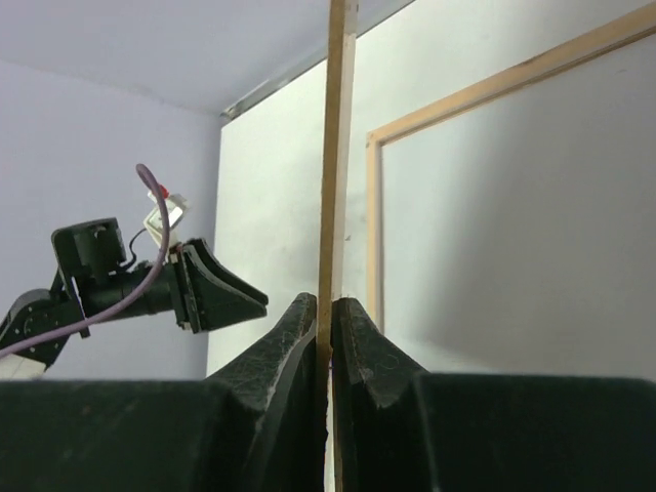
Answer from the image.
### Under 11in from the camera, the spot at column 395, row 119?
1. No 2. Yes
1

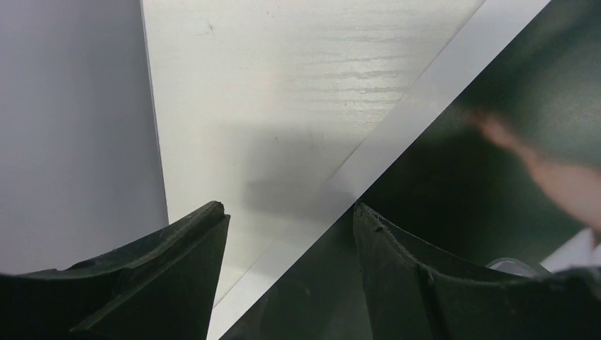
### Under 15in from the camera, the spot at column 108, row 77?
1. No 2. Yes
2

